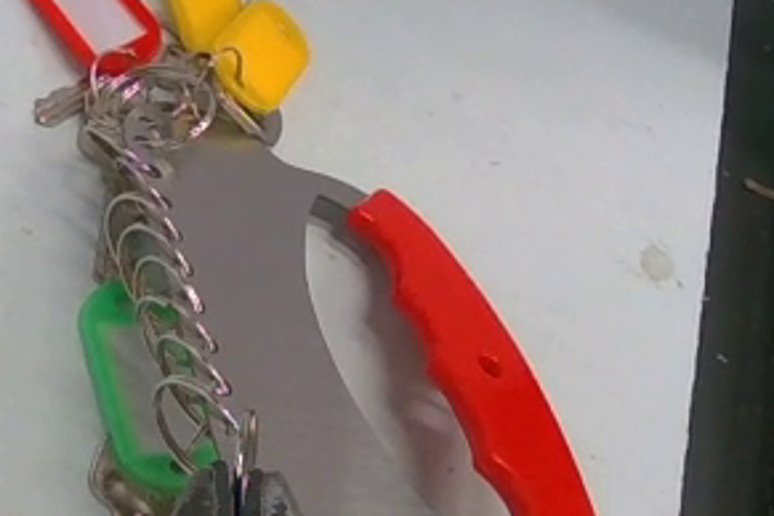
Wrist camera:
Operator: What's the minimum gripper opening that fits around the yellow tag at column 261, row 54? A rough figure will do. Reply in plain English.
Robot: The real-world width of the yellow tag at column 261, row 54 is close to 2 cm.
